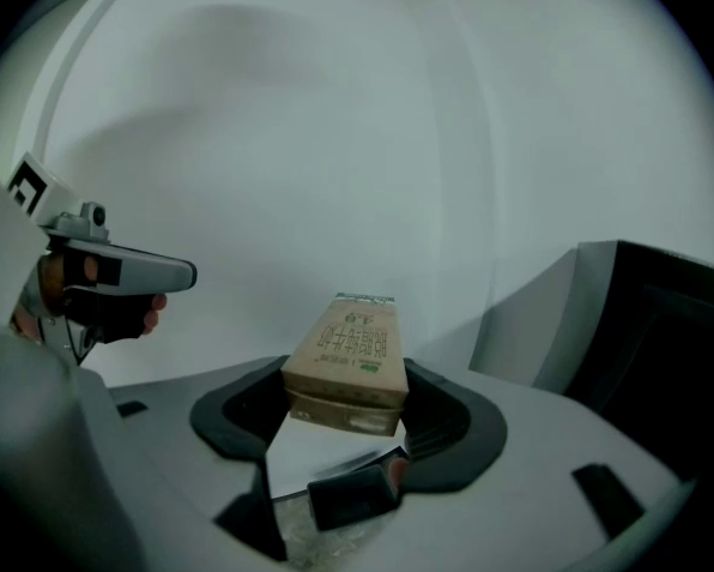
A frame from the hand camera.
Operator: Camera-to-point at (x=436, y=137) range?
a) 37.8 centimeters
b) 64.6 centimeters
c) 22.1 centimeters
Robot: a
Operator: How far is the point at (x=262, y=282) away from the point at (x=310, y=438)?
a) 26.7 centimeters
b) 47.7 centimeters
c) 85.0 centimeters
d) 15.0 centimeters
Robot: b
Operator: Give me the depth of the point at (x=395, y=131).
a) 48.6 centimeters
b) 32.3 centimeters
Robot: b
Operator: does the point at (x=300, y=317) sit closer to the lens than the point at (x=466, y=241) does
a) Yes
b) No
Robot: a
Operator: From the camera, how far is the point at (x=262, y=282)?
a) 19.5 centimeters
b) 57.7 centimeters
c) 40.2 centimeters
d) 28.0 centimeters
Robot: d
